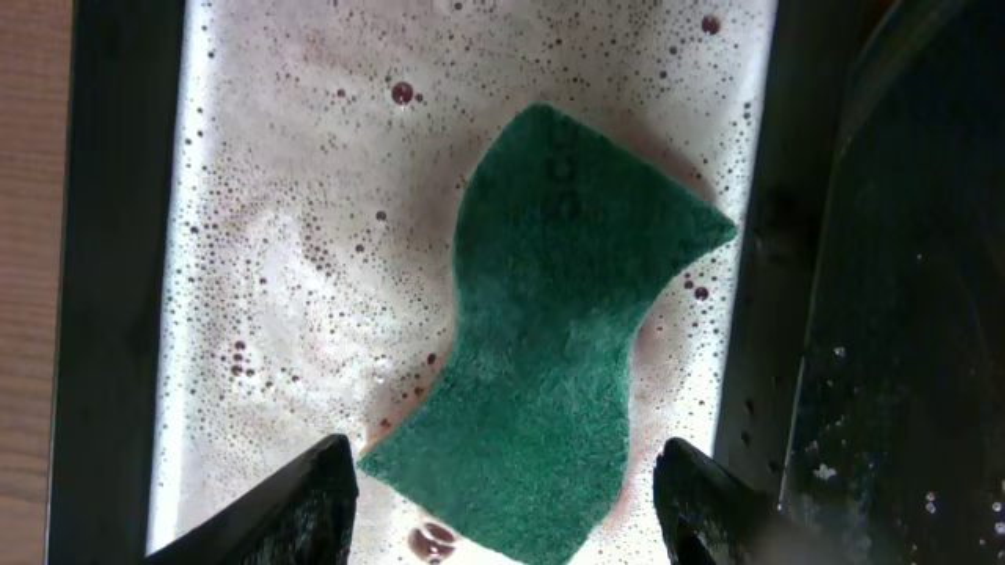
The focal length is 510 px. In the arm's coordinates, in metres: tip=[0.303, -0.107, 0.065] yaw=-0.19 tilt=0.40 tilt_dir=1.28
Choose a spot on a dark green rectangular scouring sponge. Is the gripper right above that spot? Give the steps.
Dark green rectangular scouring sponge: pixel (548, 361)
Going straight down, the gripper lands at: (495, 400)
Error right in the picture: about 0.014 m
Error up in the picture: about 0.011 m
Picture right, in the arm's axes = (cos(yaw), sin(yaw)) = (cos(-0.19), sin(-0.19)) = (0.982, -0.189)
Picture up, in the arm's axes = (-sin(yaw), cos(yaw)) = (0.189, 0.982)
Move = error right * picture right + error up * picture up = 0.014 * (0.982, -0.189) + 0.011 * (0.189, 0.982) = (0.016, 0.008) m
Target = tip + move = (0.303, -0.107) + (0.016, 0.008) = (0.319, -0.099) m
Length of the move = sqrt(0.016^2 + 0.008^2) = 0.018 m
Lined up (within 0.02 m)? 0.018 < 0.02, so yes
